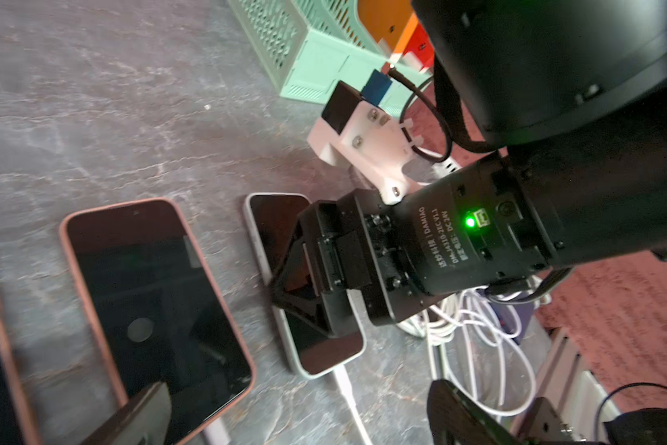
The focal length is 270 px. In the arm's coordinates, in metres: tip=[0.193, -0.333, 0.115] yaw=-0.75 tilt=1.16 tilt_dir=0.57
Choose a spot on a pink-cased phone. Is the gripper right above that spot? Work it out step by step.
Pink-cased phone: at (158, 310)
Going straight down, the gripper lands at: (216, 416)
Gap right in the picture ≈ -0.048 m
Gap up in the picture ≈ 0.054 m
Picture right, in the arm's axes = (cos(yaw), sin(yaw)) = (cos(-0.75), sin(-0.75)) = (0.732, -0.682)
Picture up, in the arm's axes = (-sin(yaw), cos(yaw)) = (0.682, 0.732)
Move = gap right × picture right + gap up × picture up = -0.048 × (0.732, -0.682) + 0.054 × (0.682, 0.732) = (0.002, 0.072) m
Target = tip + move = (0.193, -0.333) + (0.002, 0.072) = (0.195, -0.261) m
Distance to move = √(0.002² + 0.072²) = 0.072 m
Lined up (within 0.02 m)? 0.072 ≥ 0.02, so no
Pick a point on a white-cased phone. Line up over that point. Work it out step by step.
White-cased phone: at (328, 356)
Going straight down, the gripper lands at: (216, 416)
Gap right in the picture ≈ 0.085 m
Gap up in the picture ≈ 0.042 m
Picture right, in the arm's axes = (cos(yaw), sin(yaw)) = (cos(-0.75), sin(-0.75)) = (0.732, -0.682)
Picture up, in the arm's axes = (-sin(yaw), cos(yaw)) = (0.682, 0.732)
Move = gap right × picture right + gap up × picture up = 0.085 × (0.732, -0.682) + 0.042 × (0.682, 0.732) = (0.091, -0.027) m
Target = tip + move = (0.193, -0.333) + (0.091, -0.027) = (0.284, -0.360) m
Distance to move = √(0.091² + (-0.027)²) = 0.095 m
Lined up before the move (within 0.02 m)? 0.095 ≥ 0.02, so no
